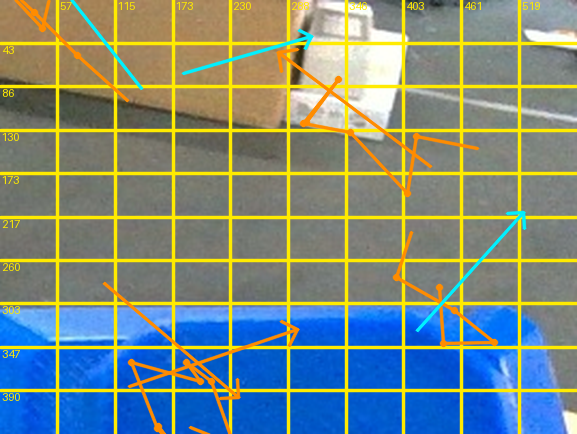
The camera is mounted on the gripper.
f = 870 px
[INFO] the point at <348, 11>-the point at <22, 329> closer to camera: the point at <22, 329>
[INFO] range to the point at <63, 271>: 30.2 inches
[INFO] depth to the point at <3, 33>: 47.7 inches
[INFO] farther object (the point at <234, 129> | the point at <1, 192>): the point at <234, 129>
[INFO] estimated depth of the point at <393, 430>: 2.6 inches
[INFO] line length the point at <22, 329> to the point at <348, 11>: 56.0 inches
